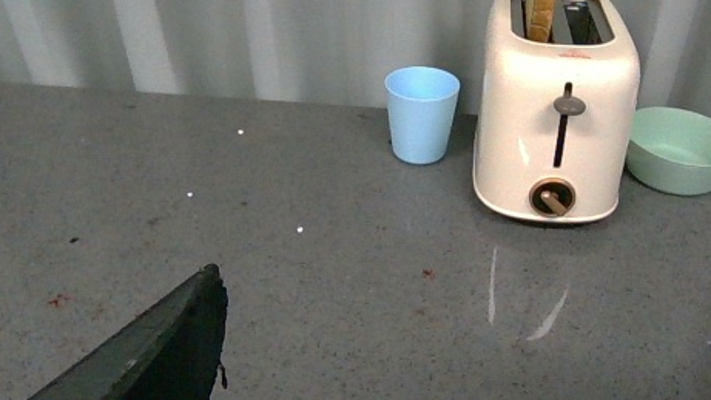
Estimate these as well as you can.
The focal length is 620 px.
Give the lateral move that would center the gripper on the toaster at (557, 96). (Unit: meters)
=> 0.099 right
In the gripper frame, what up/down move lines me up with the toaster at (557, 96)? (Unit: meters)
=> 0.132 down
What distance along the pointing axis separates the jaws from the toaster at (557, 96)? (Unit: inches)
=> 14.6
